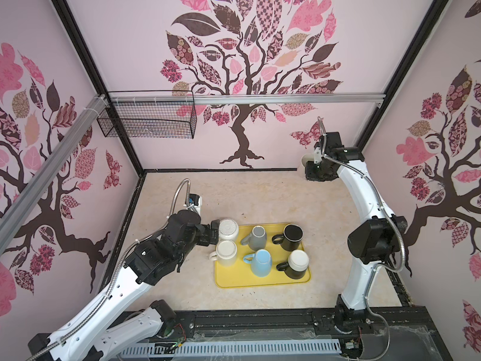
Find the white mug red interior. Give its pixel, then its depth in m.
(225, 250), 0.851 m
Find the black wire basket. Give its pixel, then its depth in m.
(139, 111), 0.960 m
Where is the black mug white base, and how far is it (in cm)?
(295, 267), 79.7 cm
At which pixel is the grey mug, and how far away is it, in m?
(256, 241), 0.868 m
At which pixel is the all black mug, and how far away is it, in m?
(290, 239), 0.861 m
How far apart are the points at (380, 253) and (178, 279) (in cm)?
69.5
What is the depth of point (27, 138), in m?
0.585
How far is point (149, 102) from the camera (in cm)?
93.0
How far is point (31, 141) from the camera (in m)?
0.598
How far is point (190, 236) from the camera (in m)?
0.499
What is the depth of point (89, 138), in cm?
84.5
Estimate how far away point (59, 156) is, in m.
0.662
